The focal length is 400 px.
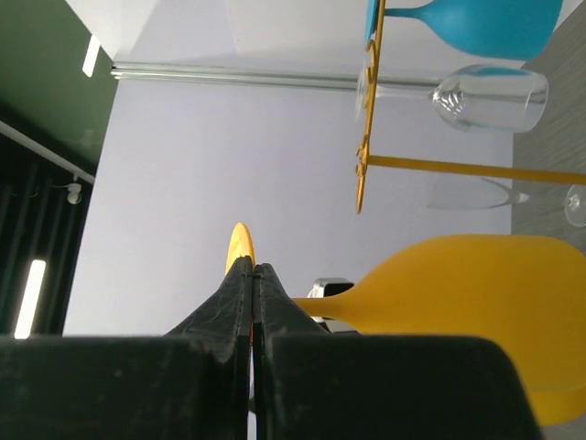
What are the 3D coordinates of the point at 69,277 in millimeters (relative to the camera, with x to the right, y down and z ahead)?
(-1409, 360, 2377)

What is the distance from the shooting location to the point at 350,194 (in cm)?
90.6

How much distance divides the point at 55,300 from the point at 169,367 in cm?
272.7

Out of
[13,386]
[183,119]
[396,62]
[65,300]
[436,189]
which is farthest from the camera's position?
[65,300]

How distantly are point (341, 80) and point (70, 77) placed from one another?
1160 millimetres

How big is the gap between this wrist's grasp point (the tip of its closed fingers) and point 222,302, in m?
0.054

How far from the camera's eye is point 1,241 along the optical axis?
1.958 meters

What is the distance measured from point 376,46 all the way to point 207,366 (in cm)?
34.8

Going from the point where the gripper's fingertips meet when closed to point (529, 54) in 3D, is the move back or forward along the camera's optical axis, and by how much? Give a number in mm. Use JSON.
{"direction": "forward", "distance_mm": 258}

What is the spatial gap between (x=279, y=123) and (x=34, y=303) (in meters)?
1.965

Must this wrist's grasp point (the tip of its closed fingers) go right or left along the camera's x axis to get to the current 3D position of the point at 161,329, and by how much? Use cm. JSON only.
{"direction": "left", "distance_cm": 27.7}

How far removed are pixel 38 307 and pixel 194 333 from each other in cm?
263.0

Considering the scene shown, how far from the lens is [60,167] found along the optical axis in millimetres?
2243

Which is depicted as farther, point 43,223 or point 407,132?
point 43,223

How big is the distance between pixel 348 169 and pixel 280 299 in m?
0.841

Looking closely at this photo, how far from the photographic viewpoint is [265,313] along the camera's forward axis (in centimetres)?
8.9

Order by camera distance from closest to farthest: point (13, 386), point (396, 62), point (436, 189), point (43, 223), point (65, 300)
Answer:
point (13, 386) < point (436, 189) < point (396, 62) < point (43, 223) < point (65, 300)

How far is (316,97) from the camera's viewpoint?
0.956 m

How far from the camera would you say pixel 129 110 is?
37.99 inches

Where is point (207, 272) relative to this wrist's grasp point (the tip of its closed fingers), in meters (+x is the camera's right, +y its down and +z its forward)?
(-0.179, 0.101, 0.731)

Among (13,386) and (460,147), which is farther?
(460,147)

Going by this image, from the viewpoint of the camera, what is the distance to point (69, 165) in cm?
222.3

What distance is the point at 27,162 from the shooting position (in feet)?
6.680

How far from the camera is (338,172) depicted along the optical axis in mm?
917

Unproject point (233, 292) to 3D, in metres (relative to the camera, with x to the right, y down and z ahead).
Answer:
(-0.015, 0.019, 0.102)

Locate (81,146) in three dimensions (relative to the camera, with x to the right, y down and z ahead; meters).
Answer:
(-1.198, -0.419, 2.152)

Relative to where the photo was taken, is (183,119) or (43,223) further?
(43,223)
